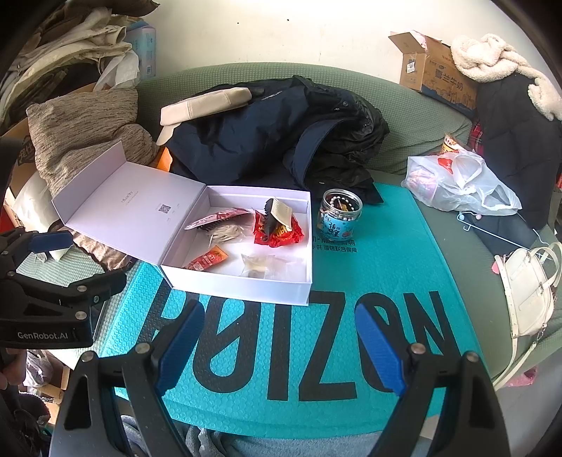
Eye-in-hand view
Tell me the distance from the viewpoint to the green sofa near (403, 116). About 56.2cm.
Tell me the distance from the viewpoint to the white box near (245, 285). About 29.5cm.
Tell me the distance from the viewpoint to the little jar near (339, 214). About 37.0cm.
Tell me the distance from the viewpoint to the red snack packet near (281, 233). About 37.8cm.
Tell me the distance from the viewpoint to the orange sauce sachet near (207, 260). About 36.0cm.
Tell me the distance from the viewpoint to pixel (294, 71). About 51.3cm.
